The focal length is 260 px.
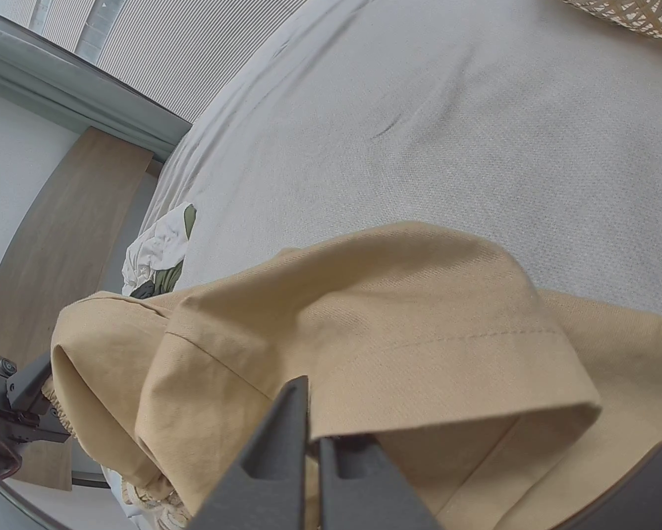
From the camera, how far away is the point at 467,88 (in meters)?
0.146

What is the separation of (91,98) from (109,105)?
0.315 ft

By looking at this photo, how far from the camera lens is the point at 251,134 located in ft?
1.265

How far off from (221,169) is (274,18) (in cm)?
89.2

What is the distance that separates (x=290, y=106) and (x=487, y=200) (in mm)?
308

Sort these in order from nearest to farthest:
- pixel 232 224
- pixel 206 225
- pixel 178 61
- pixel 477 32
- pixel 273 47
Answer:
1. pixel 477 32
2. pixel 232 224
3. pixel 206 225
4. pixel 273 47
5. pixel 178 61

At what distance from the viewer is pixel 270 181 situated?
289mm

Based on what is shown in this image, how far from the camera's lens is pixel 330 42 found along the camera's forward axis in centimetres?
31.8

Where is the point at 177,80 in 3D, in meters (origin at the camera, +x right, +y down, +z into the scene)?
(-0.708, -0.858, 0.895)

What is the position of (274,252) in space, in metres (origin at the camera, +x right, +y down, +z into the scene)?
(-0.054, -0.012, 0.242)

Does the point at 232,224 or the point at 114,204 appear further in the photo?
the point at 114,204

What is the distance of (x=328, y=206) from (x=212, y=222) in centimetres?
24.9

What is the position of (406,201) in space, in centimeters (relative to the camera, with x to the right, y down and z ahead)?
(4.9, -4.1, 16.0)

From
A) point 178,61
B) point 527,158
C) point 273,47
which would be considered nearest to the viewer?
point 527,158

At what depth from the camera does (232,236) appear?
1.027ft

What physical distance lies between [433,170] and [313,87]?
0.807 ft

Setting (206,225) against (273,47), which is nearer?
(206,225)

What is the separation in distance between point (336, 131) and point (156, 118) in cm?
123.6

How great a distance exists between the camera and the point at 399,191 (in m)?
0.166

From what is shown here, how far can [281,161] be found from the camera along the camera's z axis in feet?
0.939

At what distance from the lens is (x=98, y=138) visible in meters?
0.873

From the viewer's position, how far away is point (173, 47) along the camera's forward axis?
0.765 meters

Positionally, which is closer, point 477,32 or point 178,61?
point 477,32
